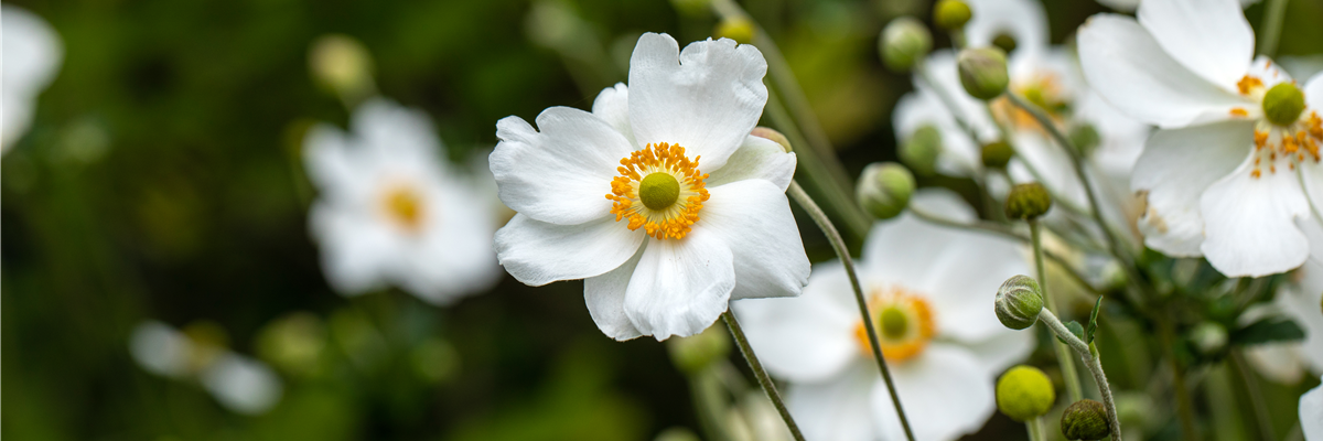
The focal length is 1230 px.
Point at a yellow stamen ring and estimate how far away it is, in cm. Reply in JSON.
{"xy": [659, 191], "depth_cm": 24.2}
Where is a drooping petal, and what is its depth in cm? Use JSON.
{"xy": [1147, 76], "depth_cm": 26.6}
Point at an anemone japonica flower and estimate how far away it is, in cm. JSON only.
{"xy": [655, 192], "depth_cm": 24.2}
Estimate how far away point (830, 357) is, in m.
0.335
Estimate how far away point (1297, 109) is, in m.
0.257
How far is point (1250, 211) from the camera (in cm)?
24.9
